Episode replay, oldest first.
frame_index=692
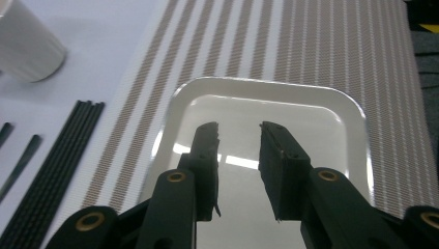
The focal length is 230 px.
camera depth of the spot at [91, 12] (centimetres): 28.2
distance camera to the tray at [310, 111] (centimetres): 18.8
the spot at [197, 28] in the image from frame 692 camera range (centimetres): 24.8
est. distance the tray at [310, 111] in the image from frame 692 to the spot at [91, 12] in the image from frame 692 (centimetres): 28.7
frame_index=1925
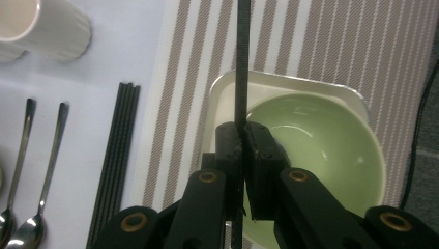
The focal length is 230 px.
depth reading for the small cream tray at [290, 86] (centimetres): 22.8
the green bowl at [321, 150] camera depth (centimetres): 21.6
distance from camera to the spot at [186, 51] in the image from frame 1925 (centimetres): 24.0
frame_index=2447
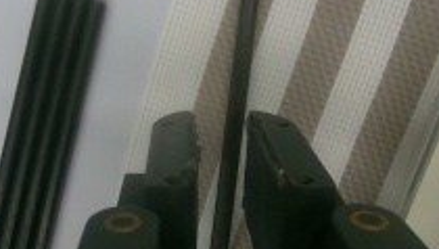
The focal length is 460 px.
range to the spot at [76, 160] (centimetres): 13.1
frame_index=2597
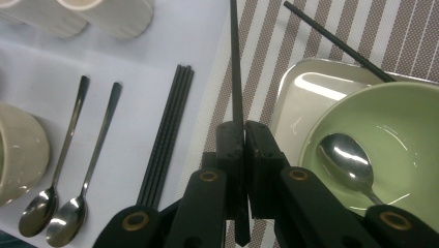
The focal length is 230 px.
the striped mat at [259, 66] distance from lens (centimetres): 21.9
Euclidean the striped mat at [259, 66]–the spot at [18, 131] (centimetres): 23.3
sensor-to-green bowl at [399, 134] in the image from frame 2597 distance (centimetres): 18.3
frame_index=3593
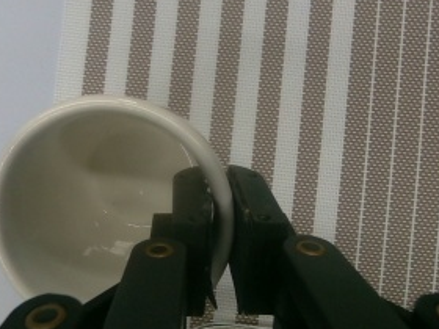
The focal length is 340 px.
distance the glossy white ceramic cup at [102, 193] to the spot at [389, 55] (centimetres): 15.8
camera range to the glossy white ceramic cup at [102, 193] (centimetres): 15.0
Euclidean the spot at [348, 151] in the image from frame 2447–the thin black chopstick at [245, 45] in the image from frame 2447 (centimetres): 4.1
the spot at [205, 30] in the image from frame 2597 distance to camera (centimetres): 22.9
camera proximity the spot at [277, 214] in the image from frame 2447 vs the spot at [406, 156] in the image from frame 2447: spot at [277, 214] in the image from frame 2447
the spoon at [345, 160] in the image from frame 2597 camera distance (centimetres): 17.8
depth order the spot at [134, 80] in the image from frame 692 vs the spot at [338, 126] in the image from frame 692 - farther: spot at [134, 80] in the image from frame 692
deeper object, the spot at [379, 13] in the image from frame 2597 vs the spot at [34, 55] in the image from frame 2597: spot at [34, 55] in the image from frame 2597
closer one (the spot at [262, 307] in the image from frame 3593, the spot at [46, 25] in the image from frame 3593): spot at [262, 307] in the image from frame 3593
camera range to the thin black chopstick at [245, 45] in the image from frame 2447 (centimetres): 12.2
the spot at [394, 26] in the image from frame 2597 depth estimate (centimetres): 19.9
